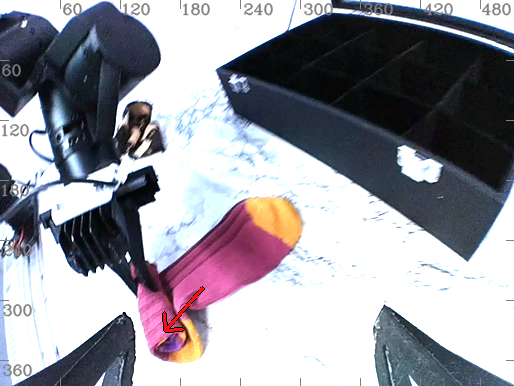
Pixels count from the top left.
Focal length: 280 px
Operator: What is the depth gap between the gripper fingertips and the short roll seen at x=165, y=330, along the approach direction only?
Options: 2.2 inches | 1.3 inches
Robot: 2.2 inches
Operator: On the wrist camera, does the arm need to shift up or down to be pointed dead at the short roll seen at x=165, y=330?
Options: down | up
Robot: down
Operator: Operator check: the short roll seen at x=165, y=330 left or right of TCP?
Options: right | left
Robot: left
